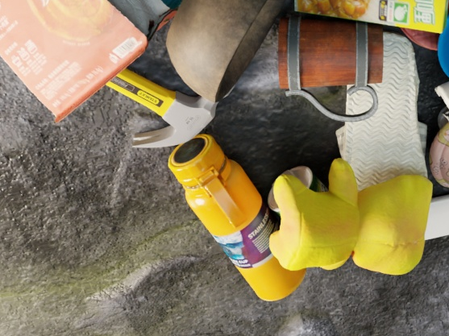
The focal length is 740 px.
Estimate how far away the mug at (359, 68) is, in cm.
81.7
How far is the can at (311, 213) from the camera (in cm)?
93.1
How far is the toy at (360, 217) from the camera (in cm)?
85.7
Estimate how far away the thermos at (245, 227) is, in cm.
90.1
